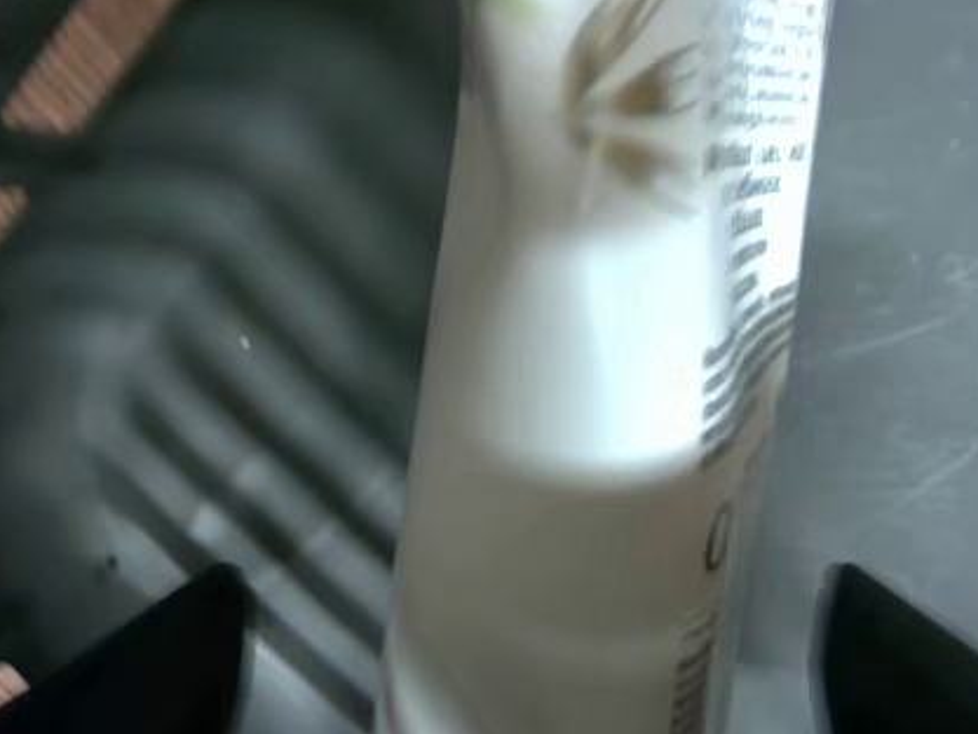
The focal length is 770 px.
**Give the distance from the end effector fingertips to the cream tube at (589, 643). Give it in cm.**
Around 3.0 cm, I'd say.

